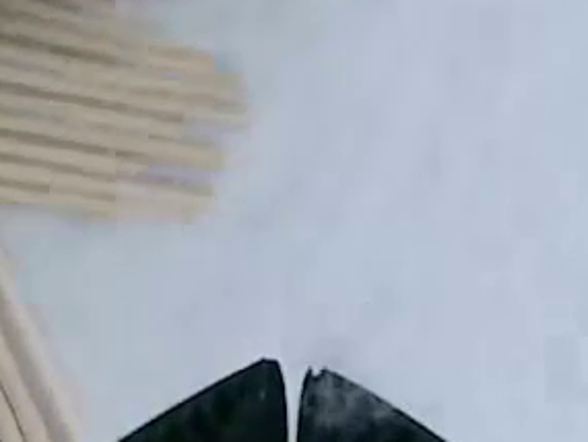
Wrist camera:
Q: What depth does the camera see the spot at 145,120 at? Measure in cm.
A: 24.3
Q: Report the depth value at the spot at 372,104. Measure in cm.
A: 25.7
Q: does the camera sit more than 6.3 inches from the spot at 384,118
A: yes
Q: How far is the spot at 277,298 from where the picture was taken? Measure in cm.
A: 25.6
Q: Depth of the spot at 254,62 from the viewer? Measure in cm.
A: 25.1
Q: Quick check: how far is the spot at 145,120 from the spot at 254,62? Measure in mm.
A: 33
